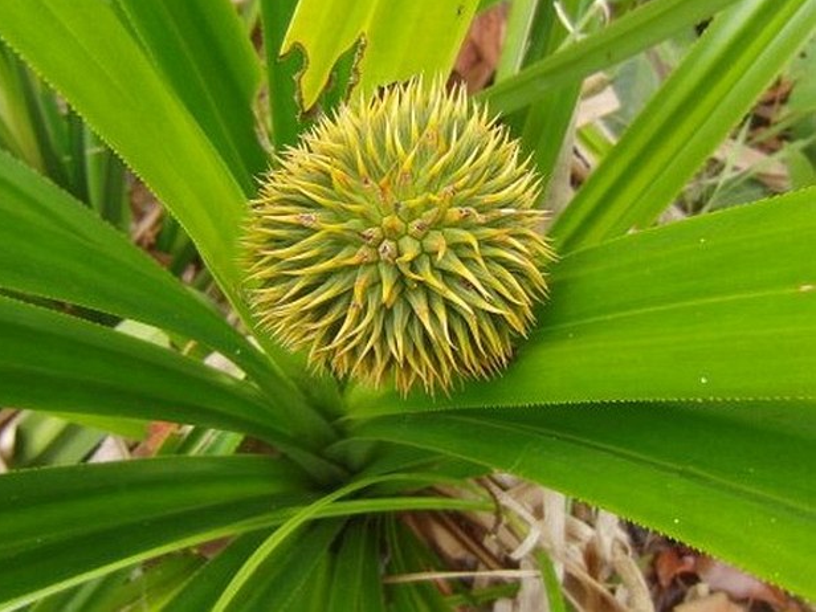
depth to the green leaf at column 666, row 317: 373 millimetres
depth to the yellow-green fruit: 401 millimetres
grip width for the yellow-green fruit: 72 millimetres
